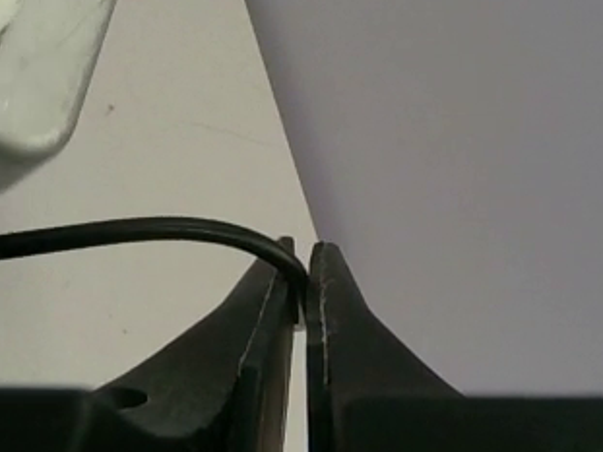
The distance from the camera to pixel (602, 315) is 543 millimetres.
Of pixel (464, 385) and pixel (142, 309), the one in front from the camera's view is pixel (142, 309).
Pixel (43, 224) is at a depth of 474 millimetres.
The distance between the lens and pixel (130, 206) is 522 millimetres.
From the look of it, pixel (152, 171) is 539 millimetres from the camera.
The camera's distance to pixel (80, 8) comes out to 88 millimetres.
Pixel (464, 385) and pixel (142, 309) sit about 277 millimetres from each other.
